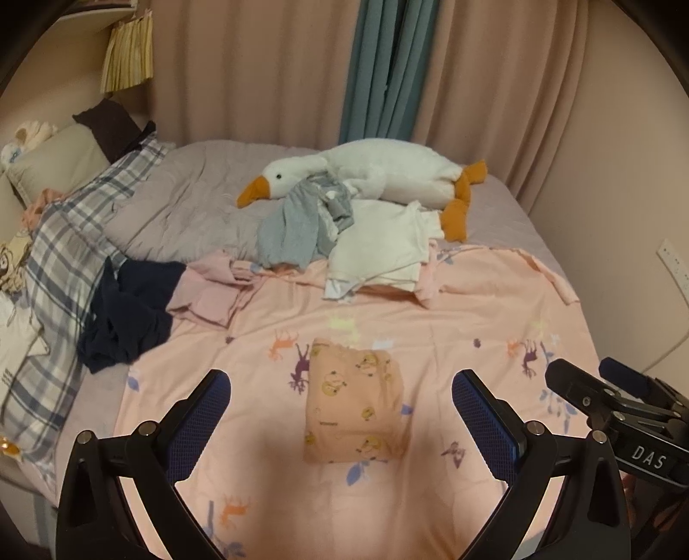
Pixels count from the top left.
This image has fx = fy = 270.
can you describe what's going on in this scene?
a robot gripper is held over a bed with a pink patterned sheet, where a peach garment lies flat in the middle. more clothes are piled further back near a big white plush goose, and there are pillows and plaid bedding on the left. curtains hang behind the bed.
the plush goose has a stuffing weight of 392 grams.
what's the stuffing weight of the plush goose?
392 grams
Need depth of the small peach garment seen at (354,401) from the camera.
Estimated at 462 mm.
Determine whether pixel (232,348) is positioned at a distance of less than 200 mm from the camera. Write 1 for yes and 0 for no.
0
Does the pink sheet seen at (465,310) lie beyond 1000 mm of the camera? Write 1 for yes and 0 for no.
0
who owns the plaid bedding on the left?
can't tell from the photo
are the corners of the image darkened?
yes, the top corners are black
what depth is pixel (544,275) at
About 720 mm from the camera.
